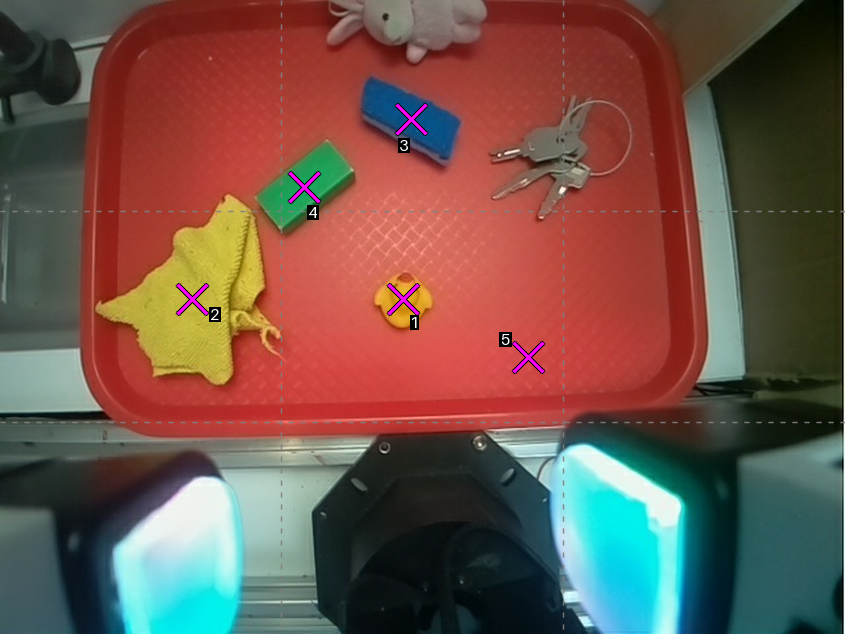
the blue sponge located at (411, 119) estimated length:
0.068 m
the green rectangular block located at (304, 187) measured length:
0.060 m
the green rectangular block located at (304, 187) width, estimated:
0.031 m
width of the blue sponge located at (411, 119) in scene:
0.031 m
